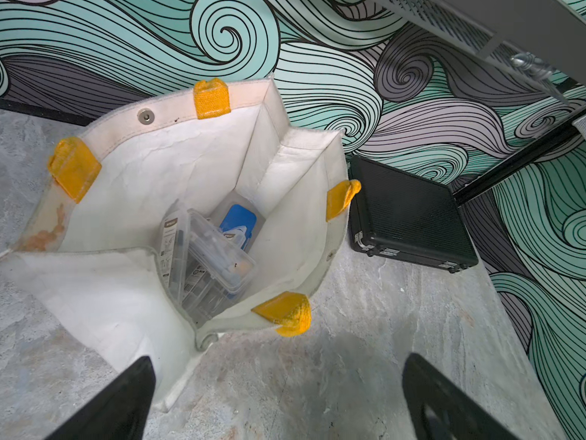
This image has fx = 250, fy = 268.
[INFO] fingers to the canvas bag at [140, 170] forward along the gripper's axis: 0.194m.
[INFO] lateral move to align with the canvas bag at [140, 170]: 0.143m left.
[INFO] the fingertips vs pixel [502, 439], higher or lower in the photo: Higher.
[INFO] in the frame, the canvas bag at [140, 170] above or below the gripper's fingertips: Above.
